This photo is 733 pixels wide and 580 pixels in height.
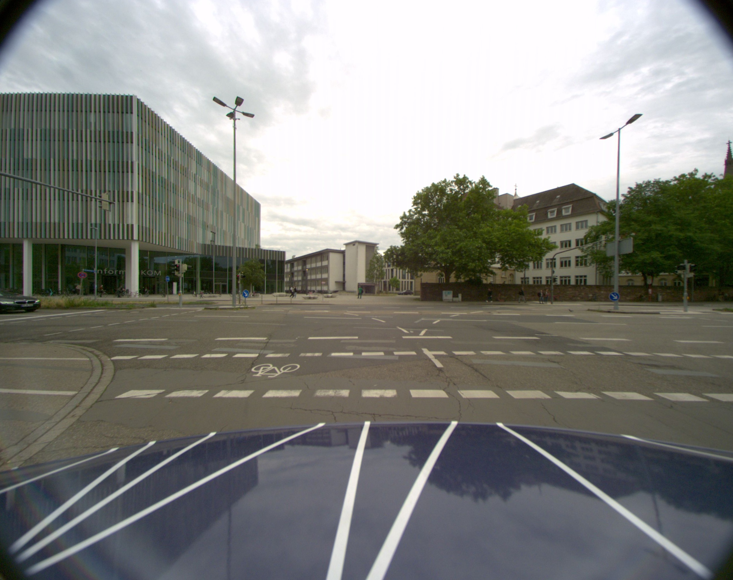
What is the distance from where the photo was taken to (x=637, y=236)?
110 ft

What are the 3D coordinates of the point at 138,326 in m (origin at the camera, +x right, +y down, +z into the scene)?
(-10.05, 1.46, 11.28)

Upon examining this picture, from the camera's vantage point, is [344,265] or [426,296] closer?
[426,296]

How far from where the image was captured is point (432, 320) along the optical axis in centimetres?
1221

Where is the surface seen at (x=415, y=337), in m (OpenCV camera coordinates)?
(1.50, 1.42, 8.17)

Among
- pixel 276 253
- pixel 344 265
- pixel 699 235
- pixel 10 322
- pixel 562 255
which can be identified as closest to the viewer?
pixel 10 322

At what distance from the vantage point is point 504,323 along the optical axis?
37.0 ft

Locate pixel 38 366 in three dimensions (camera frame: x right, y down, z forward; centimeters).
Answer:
(-718, 159, 561)

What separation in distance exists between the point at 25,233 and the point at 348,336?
54.6m

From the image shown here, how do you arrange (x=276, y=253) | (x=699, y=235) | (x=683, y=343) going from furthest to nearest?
(x=276, y=253) → (x=699, y=235) → (x=683, y=343)

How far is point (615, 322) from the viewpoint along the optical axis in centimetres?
1165

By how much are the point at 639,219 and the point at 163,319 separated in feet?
172

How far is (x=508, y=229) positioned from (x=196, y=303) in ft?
115

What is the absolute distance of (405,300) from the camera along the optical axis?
3243 cm

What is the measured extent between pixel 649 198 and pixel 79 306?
61.5 meters

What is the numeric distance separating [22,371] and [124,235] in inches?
1639

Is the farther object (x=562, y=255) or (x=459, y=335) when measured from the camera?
(x=562, y=255)

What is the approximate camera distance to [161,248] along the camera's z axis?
4362cm

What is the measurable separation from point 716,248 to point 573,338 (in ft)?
174

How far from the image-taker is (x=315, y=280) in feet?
243

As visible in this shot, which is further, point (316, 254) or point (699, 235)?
point (316, 254)

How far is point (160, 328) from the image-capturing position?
10.6m

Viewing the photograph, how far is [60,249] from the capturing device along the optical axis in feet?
146
